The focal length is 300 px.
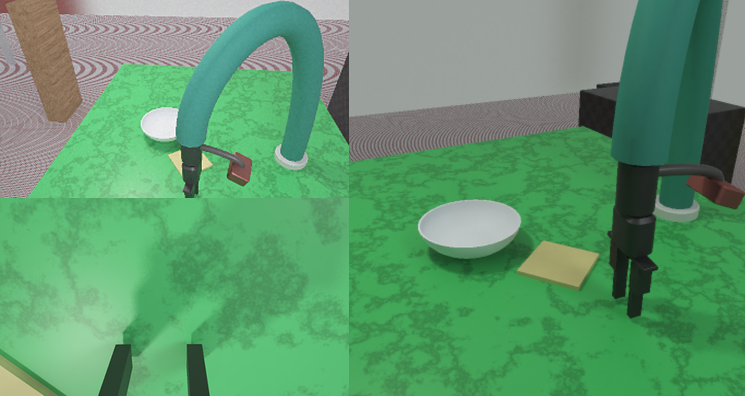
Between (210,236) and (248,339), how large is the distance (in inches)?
2.55

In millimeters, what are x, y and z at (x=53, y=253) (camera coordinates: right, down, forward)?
(-65, -23, 159)

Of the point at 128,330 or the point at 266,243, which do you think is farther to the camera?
the point at 128,330

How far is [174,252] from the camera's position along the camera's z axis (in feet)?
0.52

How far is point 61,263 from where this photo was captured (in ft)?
0.53

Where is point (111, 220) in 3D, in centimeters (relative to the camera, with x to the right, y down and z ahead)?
(-3.2, -3.9, 15.2)

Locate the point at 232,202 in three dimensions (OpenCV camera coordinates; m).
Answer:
(0.029, -0.047, 0.148)

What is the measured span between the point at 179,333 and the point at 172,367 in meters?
0.02

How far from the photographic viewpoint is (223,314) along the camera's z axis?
0.556 ft

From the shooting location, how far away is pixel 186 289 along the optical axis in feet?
0.54

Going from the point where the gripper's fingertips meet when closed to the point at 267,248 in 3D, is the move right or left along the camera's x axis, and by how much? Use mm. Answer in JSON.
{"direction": "right", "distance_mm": 58}

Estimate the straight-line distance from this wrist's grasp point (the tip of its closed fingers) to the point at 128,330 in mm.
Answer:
23

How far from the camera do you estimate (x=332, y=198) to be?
146 mm

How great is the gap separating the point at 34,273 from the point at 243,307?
117mm

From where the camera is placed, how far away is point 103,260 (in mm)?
160

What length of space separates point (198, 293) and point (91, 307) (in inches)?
2.42

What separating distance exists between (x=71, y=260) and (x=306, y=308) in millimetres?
133

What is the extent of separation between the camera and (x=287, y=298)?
0.542 ft

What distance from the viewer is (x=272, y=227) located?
15.2 centimetres

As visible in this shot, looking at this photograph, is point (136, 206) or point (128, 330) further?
point (128, 330)

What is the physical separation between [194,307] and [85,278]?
2.47 inches

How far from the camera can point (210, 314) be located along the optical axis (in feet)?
0.56

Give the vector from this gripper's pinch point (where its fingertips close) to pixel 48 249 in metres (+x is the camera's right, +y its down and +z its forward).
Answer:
(-0.058, -0.059, -0.015)
